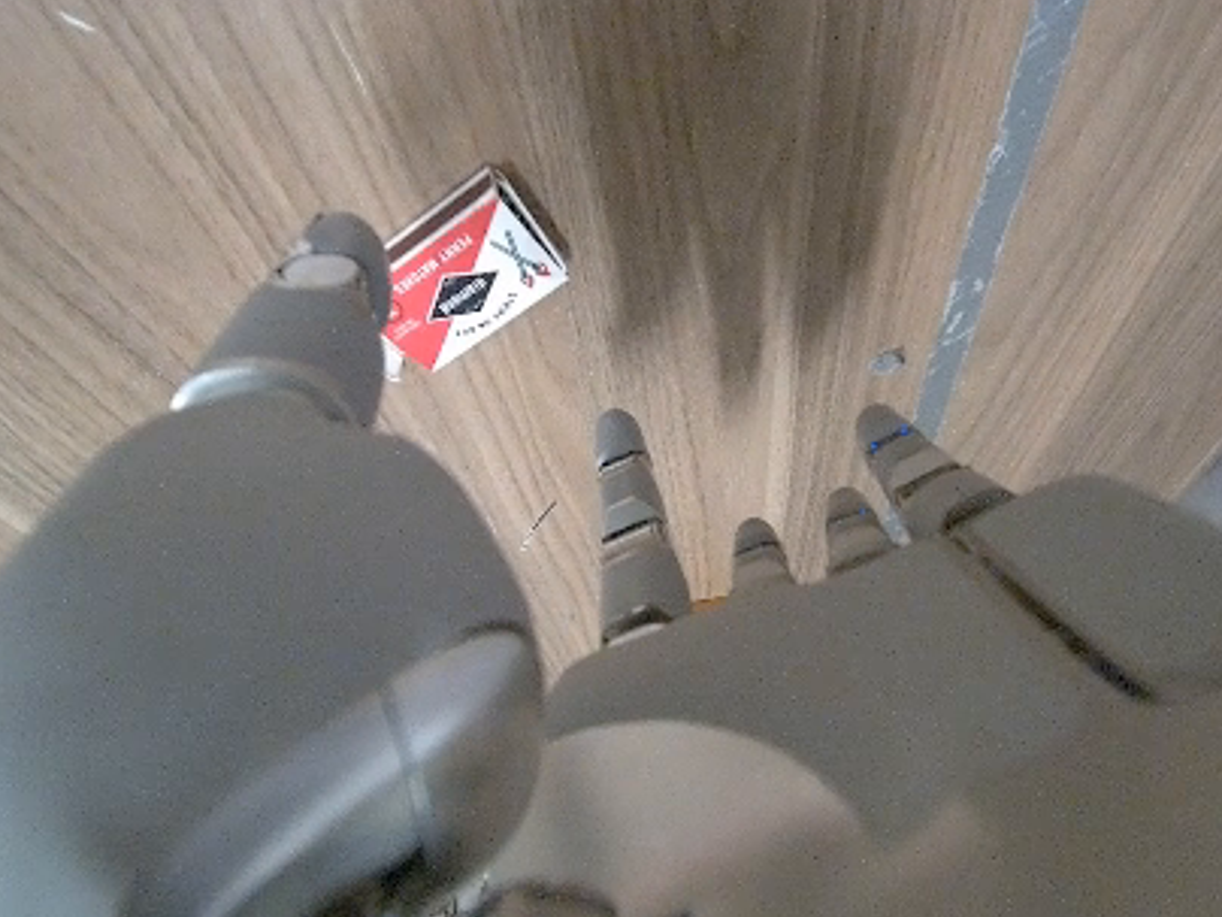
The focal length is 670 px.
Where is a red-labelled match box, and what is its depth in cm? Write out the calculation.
Position in the image: (473, 270)
Edges: (420, 219), (501, 329)
Span in the image = √((501 − 420)² + (329 − 219)²) = 137 px
Actual span ≈ 3.7 cm
Depth = focal length × actual span / span in the image = 670 × 3.7 / 137 = 18.1 cm
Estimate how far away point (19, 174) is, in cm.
15.5
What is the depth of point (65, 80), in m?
0.145
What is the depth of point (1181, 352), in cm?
35.2
